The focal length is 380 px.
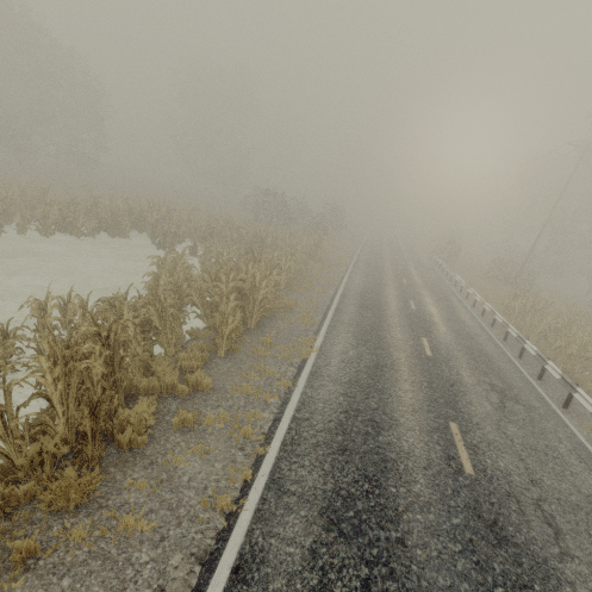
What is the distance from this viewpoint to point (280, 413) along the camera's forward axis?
25.7 feet

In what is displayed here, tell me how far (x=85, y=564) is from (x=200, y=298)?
8.24 m

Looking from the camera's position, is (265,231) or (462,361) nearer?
(462,361)

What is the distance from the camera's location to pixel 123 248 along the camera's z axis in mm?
20968

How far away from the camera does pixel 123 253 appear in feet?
66.6

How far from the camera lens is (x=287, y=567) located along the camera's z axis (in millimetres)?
4518

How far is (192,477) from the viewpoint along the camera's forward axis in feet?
19.4

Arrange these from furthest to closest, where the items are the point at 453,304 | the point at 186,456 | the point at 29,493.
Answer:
the point at 453,304 → the point at 186,456 → the point at 29,493

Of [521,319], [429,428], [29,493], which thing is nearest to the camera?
[29,493]

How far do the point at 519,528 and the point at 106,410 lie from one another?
721 centimetres

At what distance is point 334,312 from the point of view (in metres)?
15.2

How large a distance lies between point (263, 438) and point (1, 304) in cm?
1022

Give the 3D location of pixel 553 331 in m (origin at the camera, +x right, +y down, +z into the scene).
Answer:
(12.16, 1.71, 17.35)

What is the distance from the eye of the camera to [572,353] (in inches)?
555

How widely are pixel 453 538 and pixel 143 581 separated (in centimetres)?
420

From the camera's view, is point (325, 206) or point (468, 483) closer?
point (468, 483)

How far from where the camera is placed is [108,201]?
24253 mm

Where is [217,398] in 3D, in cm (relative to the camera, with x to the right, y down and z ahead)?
(-166, 221, 812)

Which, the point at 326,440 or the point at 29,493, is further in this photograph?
the point at 326,440
